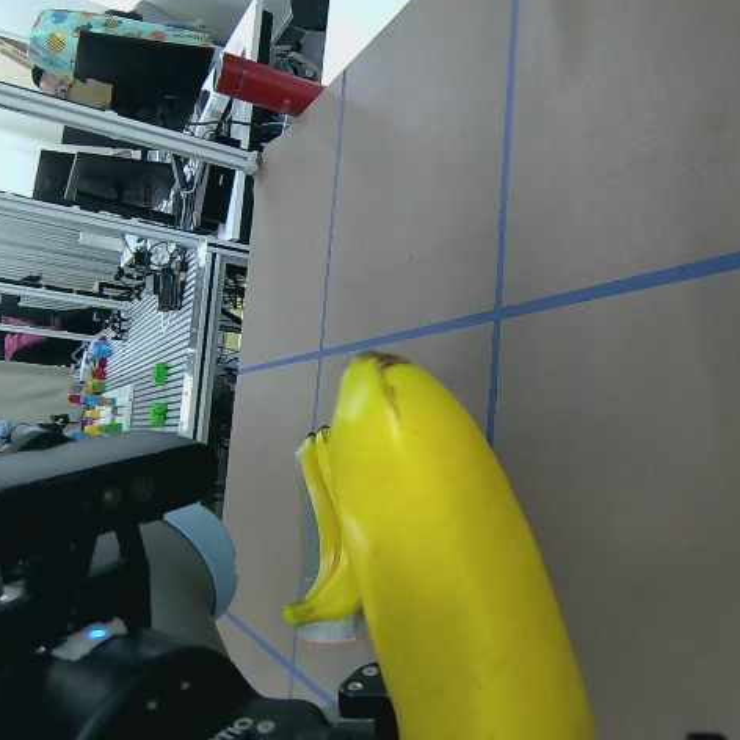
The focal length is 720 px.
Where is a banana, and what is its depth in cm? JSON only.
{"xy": [441, 558], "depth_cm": 14.7}
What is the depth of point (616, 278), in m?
0.492
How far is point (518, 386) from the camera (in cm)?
57.3
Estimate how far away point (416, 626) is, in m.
0.147
